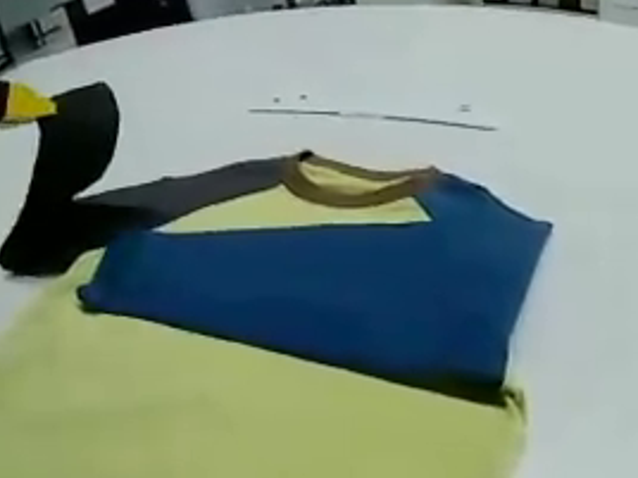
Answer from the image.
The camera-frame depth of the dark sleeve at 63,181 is 37.9 centimetres.
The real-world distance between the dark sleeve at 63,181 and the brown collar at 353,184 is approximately 24.2 centimetres.
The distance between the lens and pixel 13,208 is 53.8 centimetres.
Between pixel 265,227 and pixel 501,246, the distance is 17.6 centimetres.
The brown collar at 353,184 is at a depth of 41.5 centimetres.
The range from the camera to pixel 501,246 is 32.5 centimetres.
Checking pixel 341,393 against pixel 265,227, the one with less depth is pixel 341,393.
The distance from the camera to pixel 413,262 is 32.5 centimetres.
